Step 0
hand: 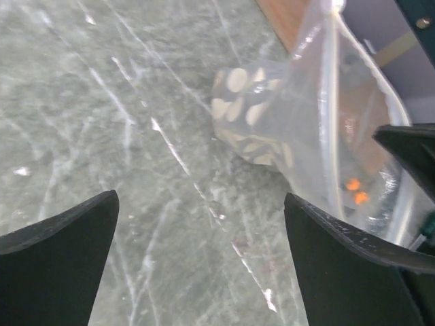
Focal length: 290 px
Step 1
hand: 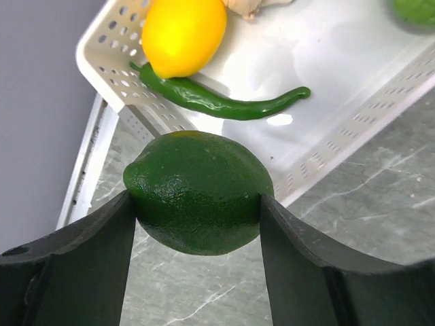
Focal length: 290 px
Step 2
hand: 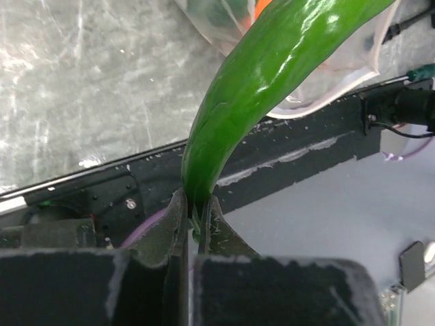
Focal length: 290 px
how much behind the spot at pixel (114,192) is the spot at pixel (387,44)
Around 0.16 m deeper.
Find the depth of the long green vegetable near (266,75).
It's about 0.10 m away.
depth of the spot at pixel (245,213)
It's 0.45 m away.
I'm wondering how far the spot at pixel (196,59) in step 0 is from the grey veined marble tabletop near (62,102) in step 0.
My estimate is 0.23 m.
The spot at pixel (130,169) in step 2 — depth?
About 0.36 m from the camera.
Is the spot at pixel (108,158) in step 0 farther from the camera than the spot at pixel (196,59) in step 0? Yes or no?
no
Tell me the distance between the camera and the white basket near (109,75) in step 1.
Roughly 0.25 m.
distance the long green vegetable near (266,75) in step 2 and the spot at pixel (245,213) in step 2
Approximately 0.37 m.
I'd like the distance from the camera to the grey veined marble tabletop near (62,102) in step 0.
Close to 0.38 m.
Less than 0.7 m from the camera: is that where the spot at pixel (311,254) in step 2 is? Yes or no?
yes
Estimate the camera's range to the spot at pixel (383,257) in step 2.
Close to 0.68 m.
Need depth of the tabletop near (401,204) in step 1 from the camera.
About 0.27 m from the camera.
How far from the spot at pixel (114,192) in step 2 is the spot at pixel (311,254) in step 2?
The distance is about 0.39 m.
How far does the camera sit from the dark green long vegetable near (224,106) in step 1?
Somewhere near 0.28 m.
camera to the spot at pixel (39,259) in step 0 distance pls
I'd say 0.08 m.
